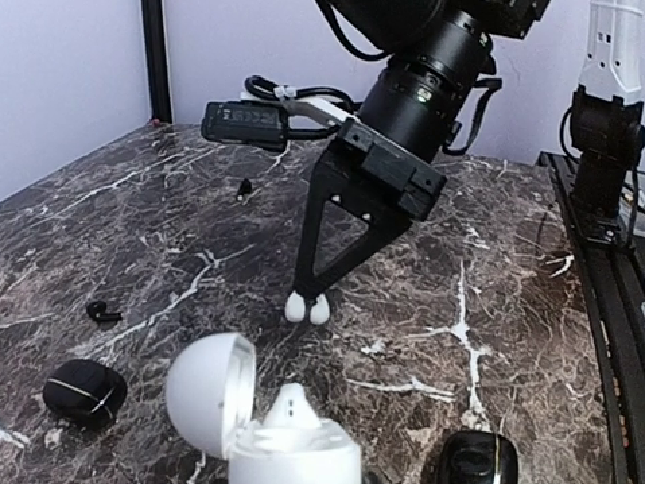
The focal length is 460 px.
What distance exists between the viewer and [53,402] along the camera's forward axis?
9.27 inches

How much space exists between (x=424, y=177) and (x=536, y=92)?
0.553 metres

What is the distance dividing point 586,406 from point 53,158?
0.759m

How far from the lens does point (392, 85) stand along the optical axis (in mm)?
265

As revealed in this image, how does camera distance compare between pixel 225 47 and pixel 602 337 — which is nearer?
pixel 602 337

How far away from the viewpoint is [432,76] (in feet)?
0.847

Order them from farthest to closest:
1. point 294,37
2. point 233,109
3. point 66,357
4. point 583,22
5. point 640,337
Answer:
point 294,37 → point 583,22 → point 640,337 → point 66,357 → point 233,109

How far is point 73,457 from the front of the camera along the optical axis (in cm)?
22.2

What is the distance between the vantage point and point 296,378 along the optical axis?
291 millimetres

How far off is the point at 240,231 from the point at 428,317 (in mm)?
210

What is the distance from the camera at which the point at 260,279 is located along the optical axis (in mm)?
387

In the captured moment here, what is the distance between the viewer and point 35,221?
0.476m

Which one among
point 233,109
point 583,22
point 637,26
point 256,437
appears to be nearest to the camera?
point 256,437

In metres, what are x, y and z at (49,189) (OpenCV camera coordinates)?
(-0.376, -0.075, 0.559)

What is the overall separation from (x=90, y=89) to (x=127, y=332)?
55.7 centimetres

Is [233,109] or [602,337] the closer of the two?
[233,109]

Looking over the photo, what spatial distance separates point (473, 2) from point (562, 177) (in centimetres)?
42.7

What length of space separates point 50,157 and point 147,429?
1.866ft

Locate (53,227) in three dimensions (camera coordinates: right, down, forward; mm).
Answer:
(-304, -18, 462)

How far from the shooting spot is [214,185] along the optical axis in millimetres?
558

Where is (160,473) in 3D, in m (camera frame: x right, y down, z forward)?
(-0.087, 0.128, 0.221)

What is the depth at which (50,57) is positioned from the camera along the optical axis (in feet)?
1.944

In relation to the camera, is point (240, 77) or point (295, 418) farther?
point (240, 77)
